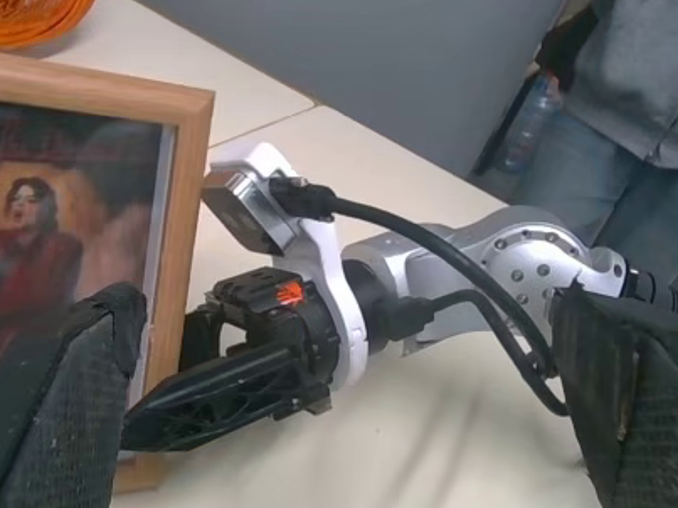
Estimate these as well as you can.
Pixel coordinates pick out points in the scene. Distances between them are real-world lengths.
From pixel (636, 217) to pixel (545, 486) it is 78.9 centimeters.
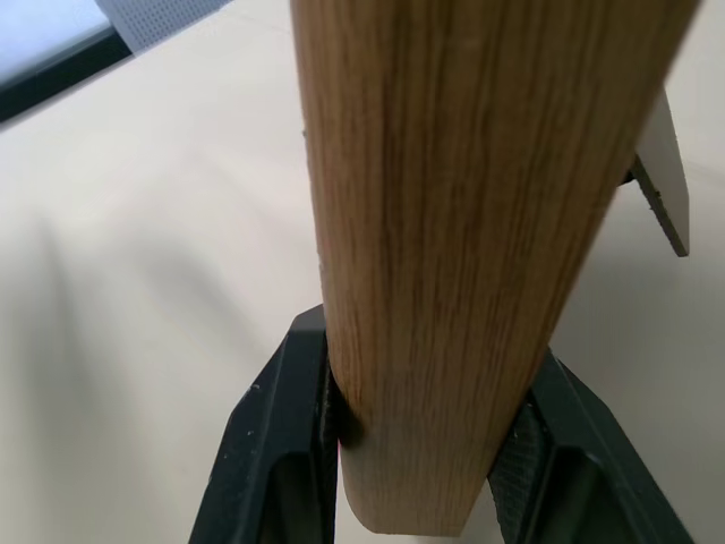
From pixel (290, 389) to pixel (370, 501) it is 4.0 centimeters.
